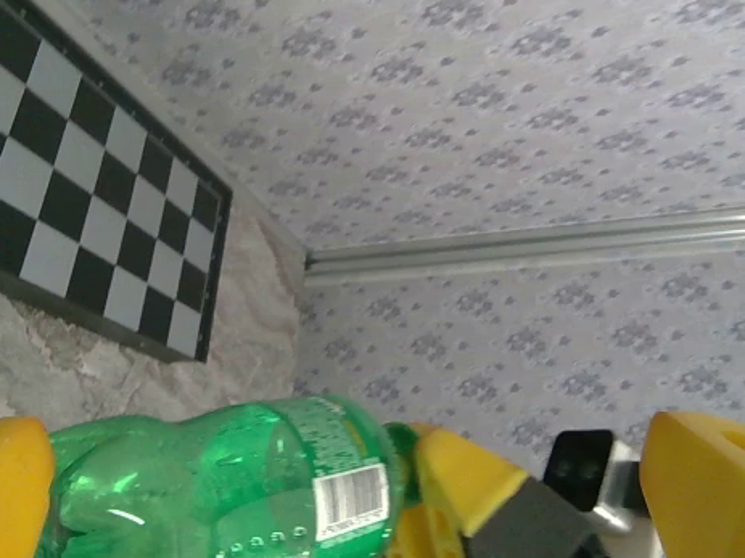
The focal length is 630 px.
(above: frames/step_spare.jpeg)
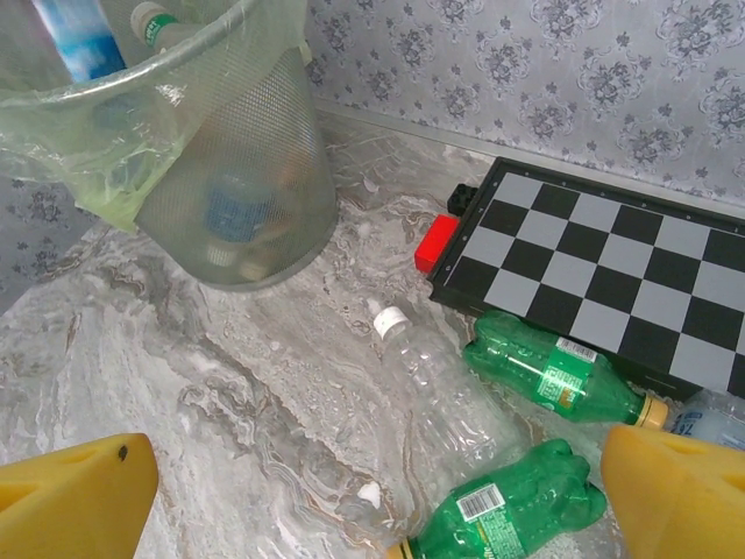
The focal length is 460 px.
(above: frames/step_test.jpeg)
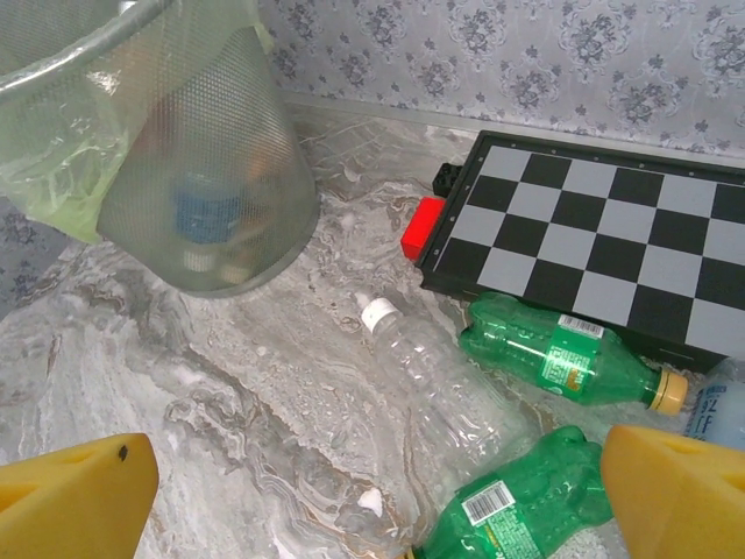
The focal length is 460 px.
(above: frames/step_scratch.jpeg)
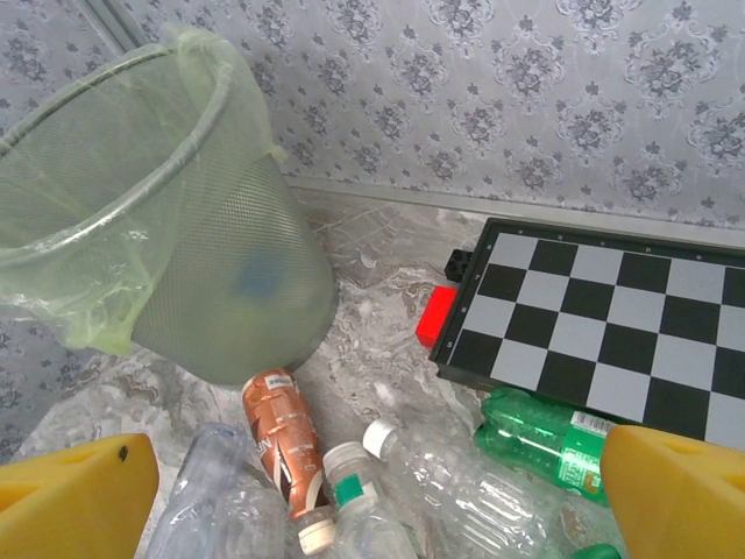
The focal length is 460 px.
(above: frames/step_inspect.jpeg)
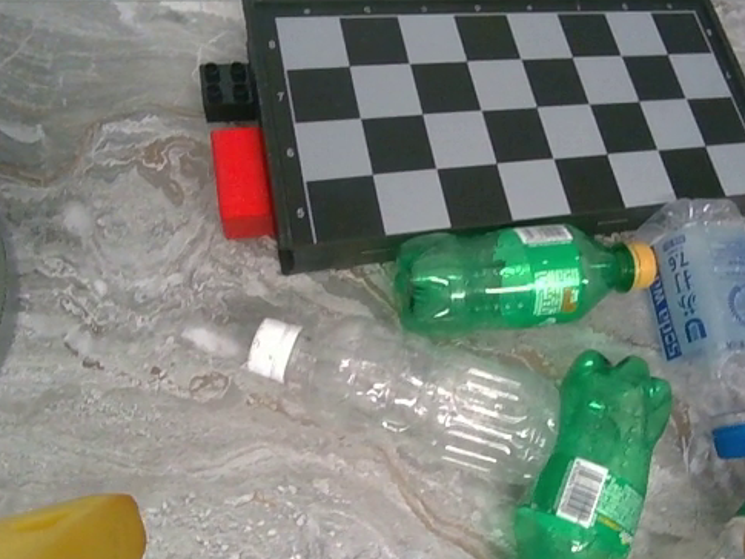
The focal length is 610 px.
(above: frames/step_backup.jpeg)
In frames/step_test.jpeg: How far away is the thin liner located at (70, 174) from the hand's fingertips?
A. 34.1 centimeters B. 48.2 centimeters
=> A
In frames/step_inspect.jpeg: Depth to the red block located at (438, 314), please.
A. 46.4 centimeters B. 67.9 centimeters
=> A
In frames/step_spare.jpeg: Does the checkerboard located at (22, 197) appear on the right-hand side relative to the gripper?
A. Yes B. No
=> B
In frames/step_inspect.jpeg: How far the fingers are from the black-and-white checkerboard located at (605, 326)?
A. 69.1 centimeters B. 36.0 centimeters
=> B
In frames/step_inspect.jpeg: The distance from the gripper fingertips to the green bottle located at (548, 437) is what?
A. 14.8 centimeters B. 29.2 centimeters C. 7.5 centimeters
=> B
